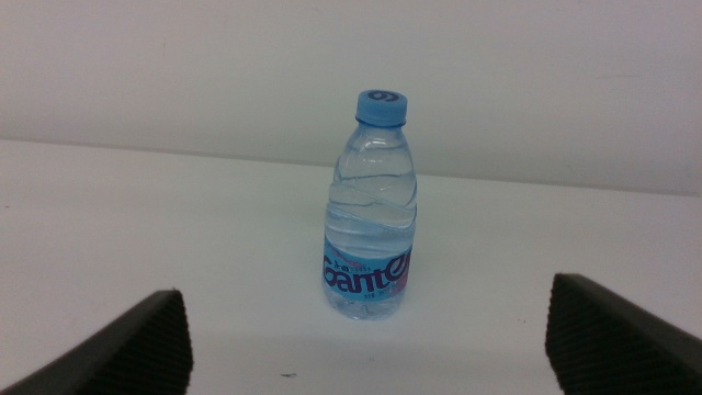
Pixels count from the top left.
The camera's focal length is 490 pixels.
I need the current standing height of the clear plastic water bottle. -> Roughly 17.3 cm
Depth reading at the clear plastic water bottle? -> Roughly 33.2 cm
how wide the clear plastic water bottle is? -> Roughly 5.9 cm
